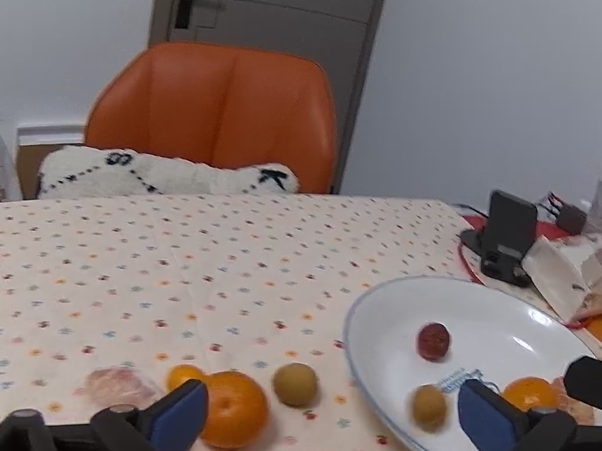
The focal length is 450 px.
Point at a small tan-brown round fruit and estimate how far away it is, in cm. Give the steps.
Pixel: (294, 381)
Edges: (272, 385), (318, 385)
Apparent size = 318 - 272 = 46 px
Actual size ≈ 2.7 cm
Depth = focal length · actual size / apparent size = 450 · 2.7 / 46 = 26.4 cm
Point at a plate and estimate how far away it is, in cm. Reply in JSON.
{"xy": [504, 340], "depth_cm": 34.5}
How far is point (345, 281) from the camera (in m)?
0.402
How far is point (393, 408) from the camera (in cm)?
26.8
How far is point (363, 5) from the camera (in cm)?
155.3
